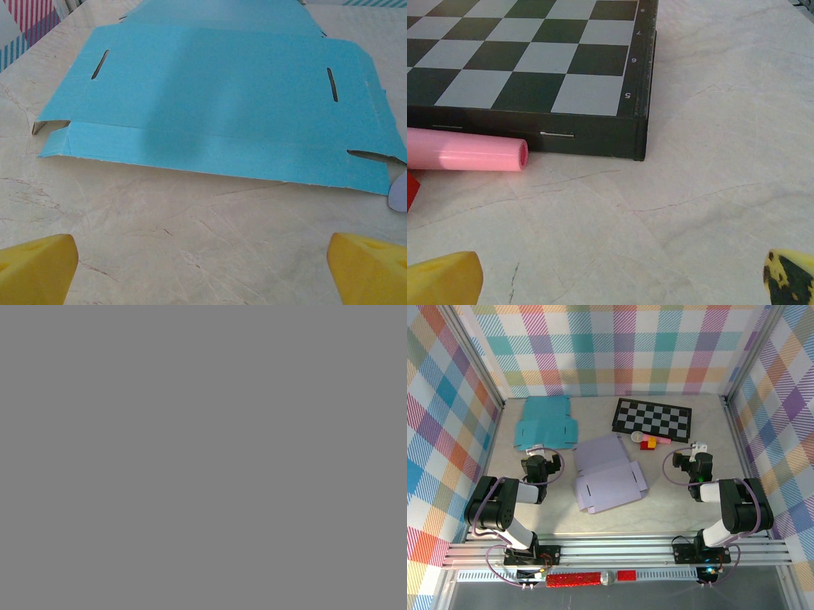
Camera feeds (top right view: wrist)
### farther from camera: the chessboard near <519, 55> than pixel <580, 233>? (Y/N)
Y

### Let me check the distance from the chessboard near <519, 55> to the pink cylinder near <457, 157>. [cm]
around 9.0 centimetres

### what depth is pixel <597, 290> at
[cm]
around 14.6 centimetres

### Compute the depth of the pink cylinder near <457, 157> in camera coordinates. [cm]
around 18.4 centimetres

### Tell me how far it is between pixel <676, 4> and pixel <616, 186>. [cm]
around 27.5 centimetres

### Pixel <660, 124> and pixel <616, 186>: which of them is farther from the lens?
pixel <660, 124>

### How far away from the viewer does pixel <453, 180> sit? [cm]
around 19.8 centimetres

